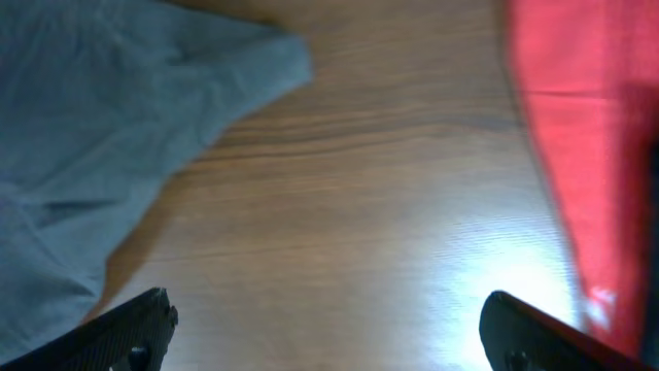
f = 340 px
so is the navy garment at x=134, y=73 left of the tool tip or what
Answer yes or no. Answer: Yes
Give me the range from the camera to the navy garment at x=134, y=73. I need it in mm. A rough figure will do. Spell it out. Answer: Two hundred forty-nine millimetres
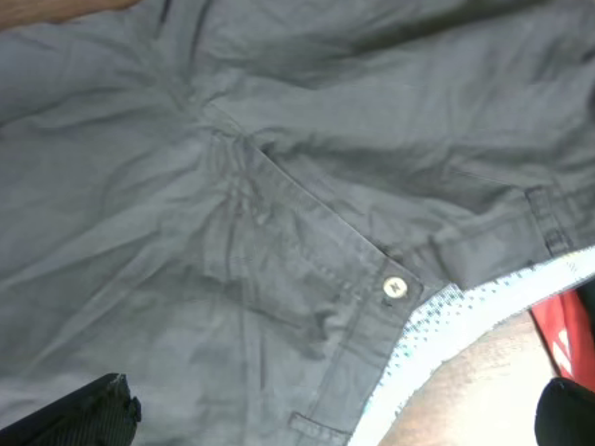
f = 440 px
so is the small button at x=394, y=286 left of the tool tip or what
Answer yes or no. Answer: No
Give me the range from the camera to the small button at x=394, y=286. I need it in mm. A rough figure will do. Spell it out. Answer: Three hundred twenty-six millimetres
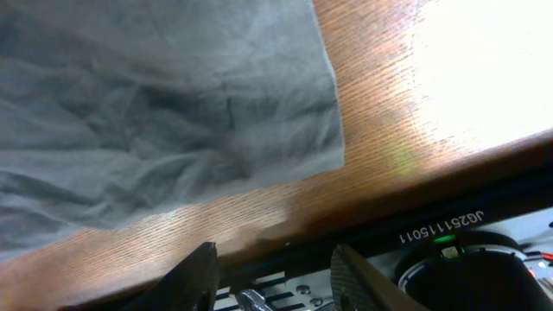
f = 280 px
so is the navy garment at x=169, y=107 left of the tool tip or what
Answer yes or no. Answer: Yes
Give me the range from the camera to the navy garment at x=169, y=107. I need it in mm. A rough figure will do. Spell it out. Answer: One hundred thirty-two millimetres
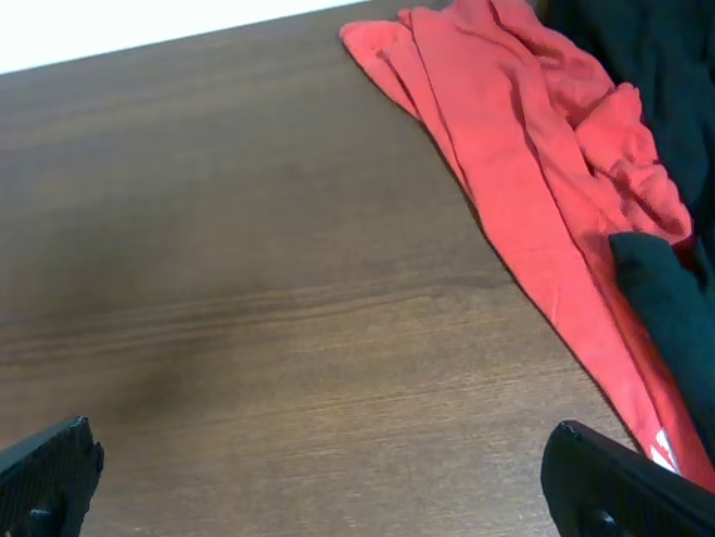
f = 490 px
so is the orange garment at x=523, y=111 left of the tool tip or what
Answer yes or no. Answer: No
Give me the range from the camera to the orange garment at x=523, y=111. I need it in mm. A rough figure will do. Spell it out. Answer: Four hundred forty-one millimetres
